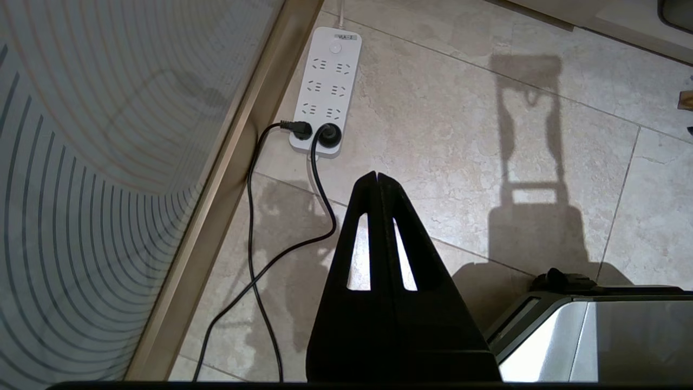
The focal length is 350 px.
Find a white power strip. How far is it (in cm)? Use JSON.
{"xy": [335, 44], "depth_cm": 61.3}
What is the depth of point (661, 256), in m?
0.610
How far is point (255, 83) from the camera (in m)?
0.516
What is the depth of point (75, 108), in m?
0.255
